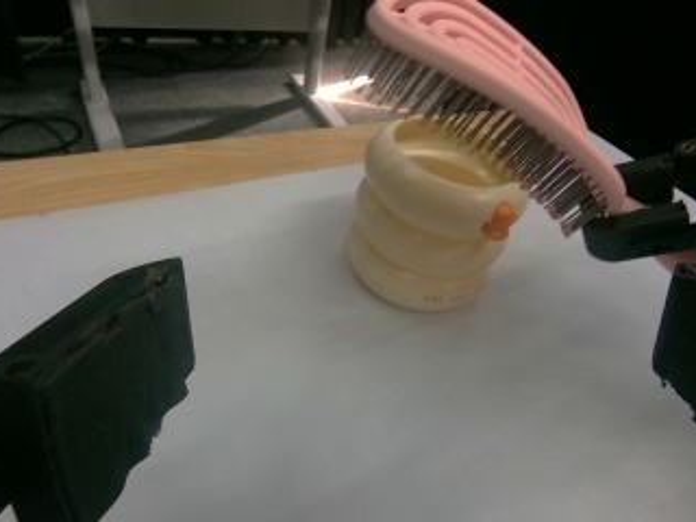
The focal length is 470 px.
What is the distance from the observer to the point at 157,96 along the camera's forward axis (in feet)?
5.526

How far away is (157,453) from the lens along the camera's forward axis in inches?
8.74

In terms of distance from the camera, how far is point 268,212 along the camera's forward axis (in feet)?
1.186

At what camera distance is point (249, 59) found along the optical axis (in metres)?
2.018

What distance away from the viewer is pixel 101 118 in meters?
1.462

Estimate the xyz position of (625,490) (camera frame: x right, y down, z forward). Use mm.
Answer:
(151, 125, 245)

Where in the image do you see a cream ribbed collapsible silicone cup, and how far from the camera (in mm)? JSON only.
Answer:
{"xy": [429, 222], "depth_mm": 258}

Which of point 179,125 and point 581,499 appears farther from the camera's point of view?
point 179,125

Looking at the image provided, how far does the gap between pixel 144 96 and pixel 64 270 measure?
5.199 ft

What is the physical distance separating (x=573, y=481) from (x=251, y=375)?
0.182 m

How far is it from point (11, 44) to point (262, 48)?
104.0 cm

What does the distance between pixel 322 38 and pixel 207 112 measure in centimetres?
49.0

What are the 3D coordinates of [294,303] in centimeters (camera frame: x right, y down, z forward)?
(-3.3, 2.7, 30.1)

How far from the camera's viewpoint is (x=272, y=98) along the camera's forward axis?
5.953ft

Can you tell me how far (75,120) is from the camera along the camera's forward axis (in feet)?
4.893

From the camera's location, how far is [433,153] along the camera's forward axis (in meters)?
0.318

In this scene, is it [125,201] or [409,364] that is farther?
[125,201]

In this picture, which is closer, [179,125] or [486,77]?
[486,77]
